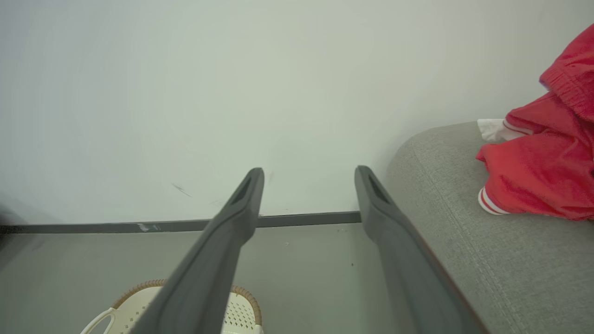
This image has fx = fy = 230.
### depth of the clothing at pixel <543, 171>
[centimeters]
18.5 cm.

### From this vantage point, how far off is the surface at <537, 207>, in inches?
7.5 in.

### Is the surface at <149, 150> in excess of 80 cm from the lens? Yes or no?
No.

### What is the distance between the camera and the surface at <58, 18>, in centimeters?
36.1 cm.

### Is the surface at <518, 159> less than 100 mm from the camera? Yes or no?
No.

